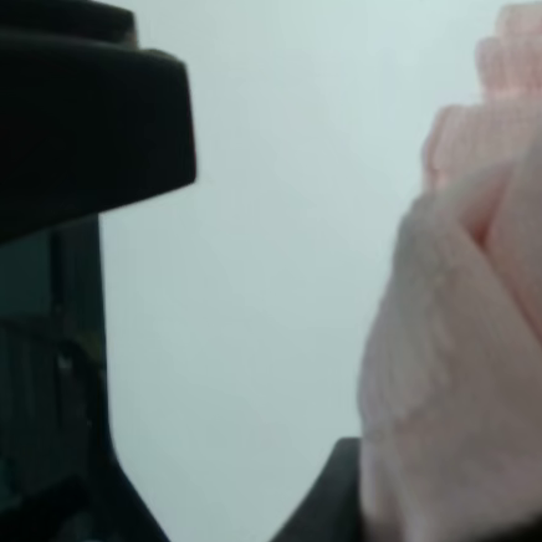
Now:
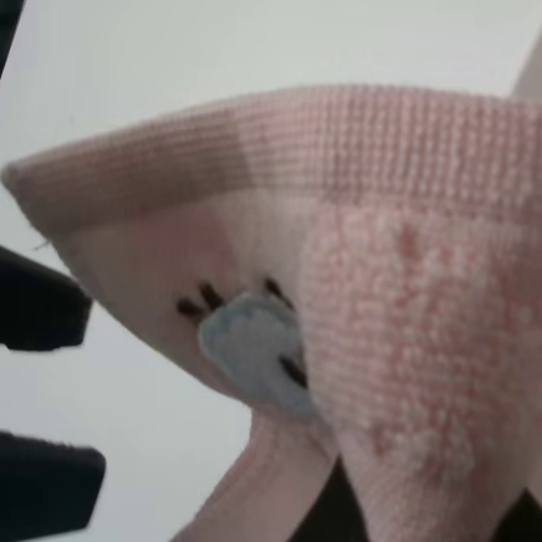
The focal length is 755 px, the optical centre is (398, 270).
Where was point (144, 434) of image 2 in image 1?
[331, 281]
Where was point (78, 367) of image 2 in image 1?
[245, 234]
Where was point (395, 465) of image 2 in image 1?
moved
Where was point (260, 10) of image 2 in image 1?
out of view
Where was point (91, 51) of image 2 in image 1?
out of view
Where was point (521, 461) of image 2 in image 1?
moved
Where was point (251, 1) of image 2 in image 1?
out of view
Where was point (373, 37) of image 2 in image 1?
out of view
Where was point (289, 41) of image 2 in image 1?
out of view
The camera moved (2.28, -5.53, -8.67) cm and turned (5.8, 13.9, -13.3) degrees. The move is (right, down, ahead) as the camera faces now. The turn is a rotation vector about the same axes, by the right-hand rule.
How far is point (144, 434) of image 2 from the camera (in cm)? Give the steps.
In image 1: (331, 281)
Lens distortion: small
With the camera's turn undone = (331, 281) rotated by (-5.8, -13.9, 13.3) degrees = (129, 321)
Shift in y = 321 - 434 = -113 px
Pixels from centre = 321 - 270 = 51 px
Depth = (focal length * move down - pixels from centre * move ahead) / shift = (755 * (-5.53) - 51 * (-8.67)) / (-113) = (-4175.15 - (-442.17)) / (-113) = -3732.98 / (-113) = 33.0 cm
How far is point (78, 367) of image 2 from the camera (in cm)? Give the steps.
In image 1: (245, 234)
Lens distortion: small
With the camera's turn undone = (245, 234) rotated by (-5.8, -13.9, 13.3) degrees = (47, 251)
Shift in y = 251 - 367 = -116 px
Pixels from centre = 251 - 270 = -19 px
Depth = (focal length * move down - pixels from centre * move ahead) / shift = (755 * (-5.53) - (-19) * (-8.67)) / (-116) = (-4175.15 - 164.73) / (-116) = -4339.88 / (-116) = 37.4 cm
